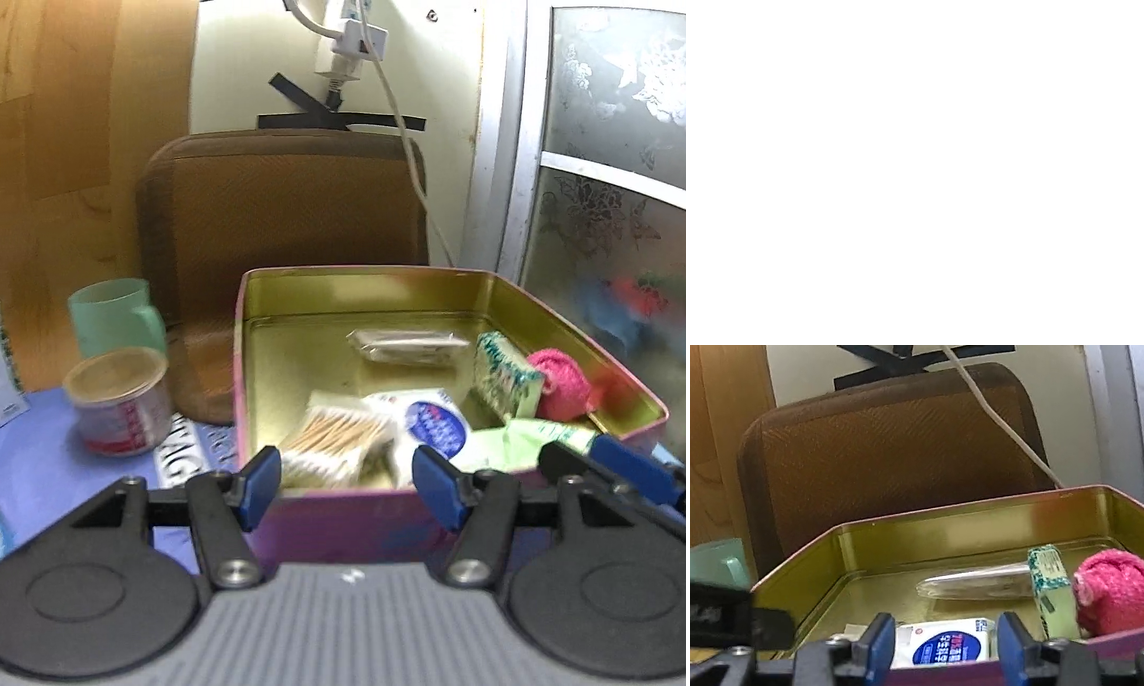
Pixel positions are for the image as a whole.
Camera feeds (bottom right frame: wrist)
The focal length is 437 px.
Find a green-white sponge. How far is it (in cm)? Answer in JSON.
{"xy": [1050, 584], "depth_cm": 24.7}
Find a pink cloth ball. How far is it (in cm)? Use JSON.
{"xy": [1123, 592], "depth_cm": 24.1}
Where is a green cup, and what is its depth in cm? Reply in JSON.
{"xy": [714, 563], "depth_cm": 40.3}
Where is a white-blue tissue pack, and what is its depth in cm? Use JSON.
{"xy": [948, 643], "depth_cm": 28.0}
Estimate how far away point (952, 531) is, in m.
0.47
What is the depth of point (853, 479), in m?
0.49
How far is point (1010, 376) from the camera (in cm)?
51.3
